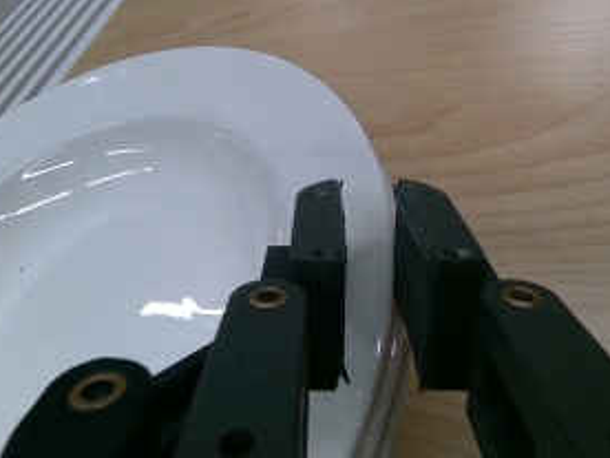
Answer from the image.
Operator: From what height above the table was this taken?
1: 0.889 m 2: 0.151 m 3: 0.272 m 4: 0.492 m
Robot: 2
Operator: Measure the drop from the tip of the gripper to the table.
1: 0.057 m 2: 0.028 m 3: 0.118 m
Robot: 1
